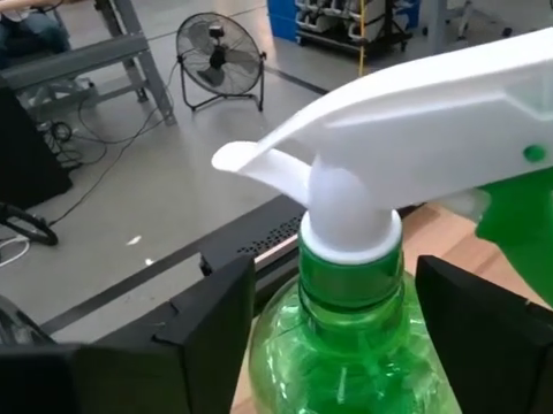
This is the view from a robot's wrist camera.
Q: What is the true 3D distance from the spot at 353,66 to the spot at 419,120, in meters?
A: The 3D distance between the spot at 353,66 and the spot at 419,120 comes to 2.96 m.
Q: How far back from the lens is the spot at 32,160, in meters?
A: The camera sees the spot at 32,160 at a depth of 1.84 m.
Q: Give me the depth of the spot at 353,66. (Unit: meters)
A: Relative to the camera, the spot at 353,66 sits at a depth of 2.79 m.
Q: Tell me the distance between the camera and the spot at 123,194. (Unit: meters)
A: The spot at 123,194 has a depth from the camera of 1.90 m.
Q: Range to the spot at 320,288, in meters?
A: The range from the camera to the spot at 320,288 is 0.10 m.
